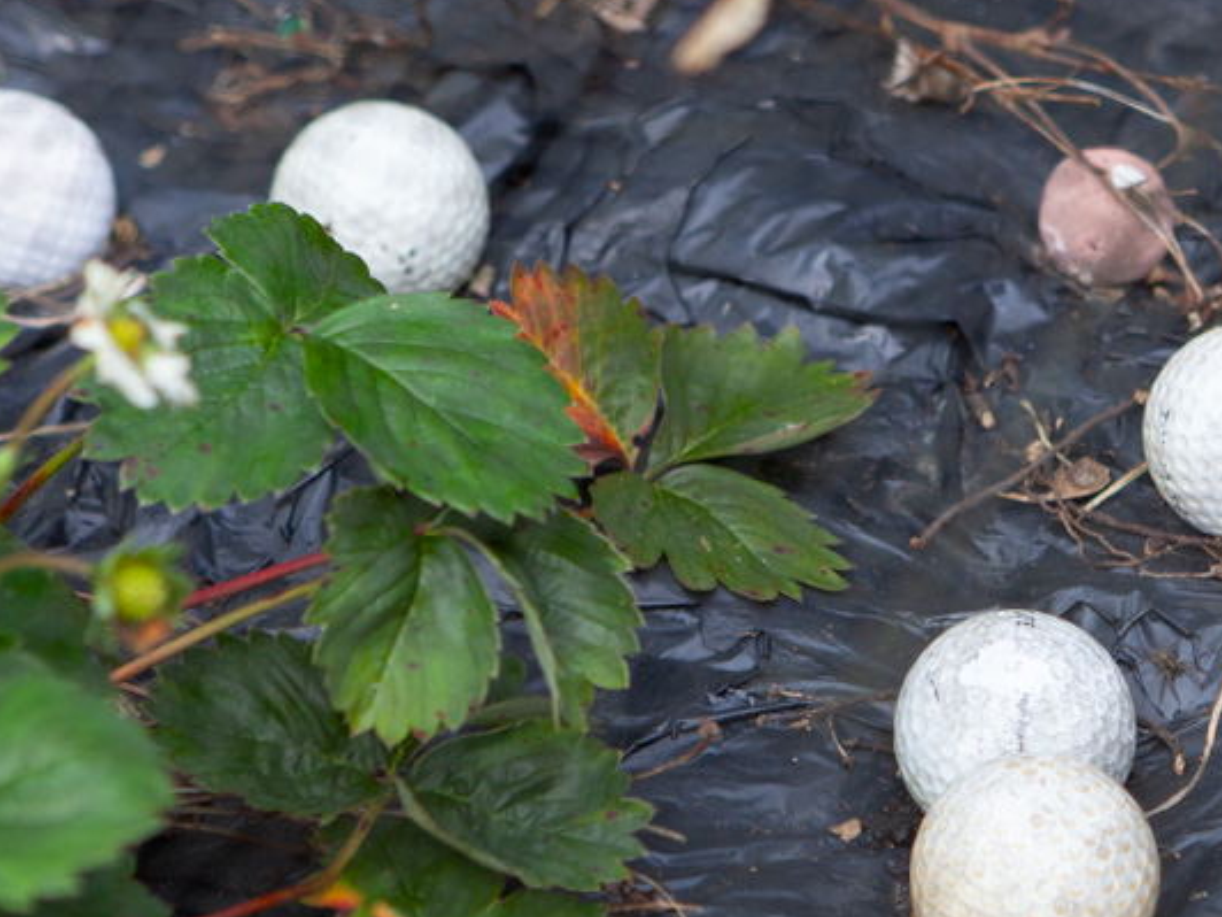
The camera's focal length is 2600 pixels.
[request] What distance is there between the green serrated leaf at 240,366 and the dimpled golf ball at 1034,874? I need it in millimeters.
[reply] 162mm.
